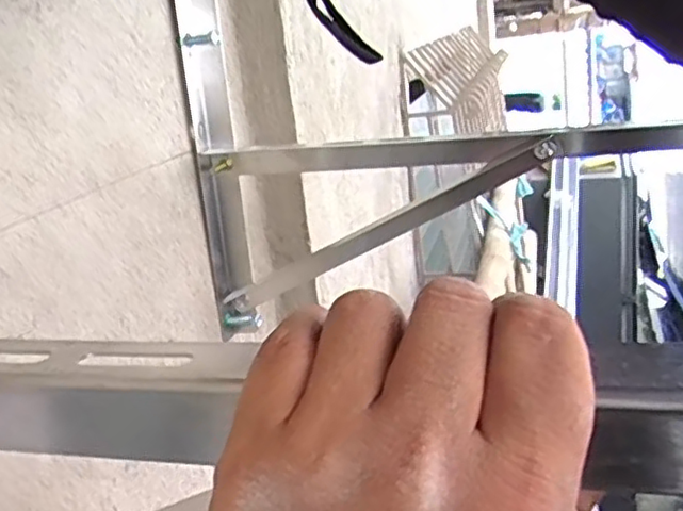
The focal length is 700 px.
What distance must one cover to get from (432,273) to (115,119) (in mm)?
1205

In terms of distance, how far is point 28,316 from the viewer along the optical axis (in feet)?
1.47

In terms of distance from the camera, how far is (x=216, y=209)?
684mm

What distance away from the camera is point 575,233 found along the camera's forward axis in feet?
9.30

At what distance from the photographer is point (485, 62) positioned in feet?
7.06

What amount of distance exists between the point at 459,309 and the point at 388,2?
4.211ft

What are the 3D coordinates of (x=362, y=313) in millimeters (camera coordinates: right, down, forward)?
(6, 15, 187)

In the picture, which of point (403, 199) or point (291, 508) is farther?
point (403, 199)

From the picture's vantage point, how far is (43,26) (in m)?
0.46

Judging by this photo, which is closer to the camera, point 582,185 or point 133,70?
point 133,70

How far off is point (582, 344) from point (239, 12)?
63.8 centimetres

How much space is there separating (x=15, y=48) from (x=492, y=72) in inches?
76.46

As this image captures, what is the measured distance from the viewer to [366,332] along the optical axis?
0.599ft

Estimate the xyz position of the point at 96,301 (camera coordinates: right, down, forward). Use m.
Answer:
(-0.181, 0.034, 0.516)

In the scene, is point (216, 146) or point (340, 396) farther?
point (216, 146)

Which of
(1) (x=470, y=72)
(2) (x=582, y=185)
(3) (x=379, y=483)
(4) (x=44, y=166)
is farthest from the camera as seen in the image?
(2) (x=582, y=185)

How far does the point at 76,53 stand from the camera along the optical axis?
489 millimetres

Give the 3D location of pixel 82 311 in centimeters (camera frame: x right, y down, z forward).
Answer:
(-18.5, 4.0, 49.8)

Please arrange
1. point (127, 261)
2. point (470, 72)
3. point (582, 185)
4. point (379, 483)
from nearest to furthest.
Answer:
point (379, 483) → point (127, 261) → point (470, 72) → point (582, 185)

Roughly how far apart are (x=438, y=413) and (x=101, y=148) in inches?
16.80

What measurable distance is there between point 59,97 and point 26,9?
6.0 cm

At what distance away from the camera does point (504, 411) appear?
0.16 metres

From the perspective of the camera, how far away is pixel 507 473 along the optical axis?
0.513 feet
